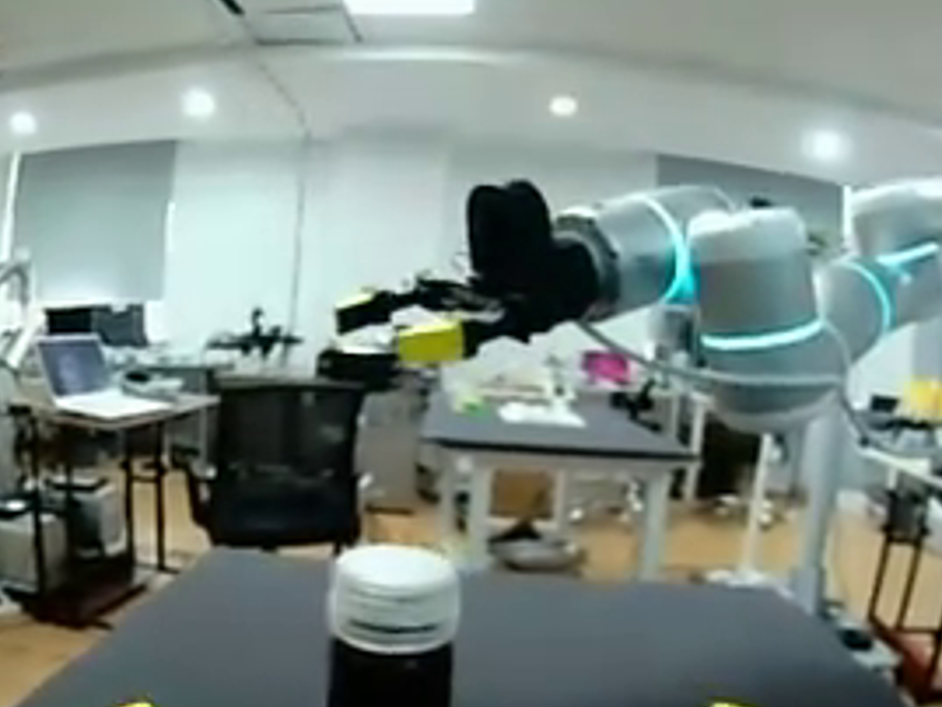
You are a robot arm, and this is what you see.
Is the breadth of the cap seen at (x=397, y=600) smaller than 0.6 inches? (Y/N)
N
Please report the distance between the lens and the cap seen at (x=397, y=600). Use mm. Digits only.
211
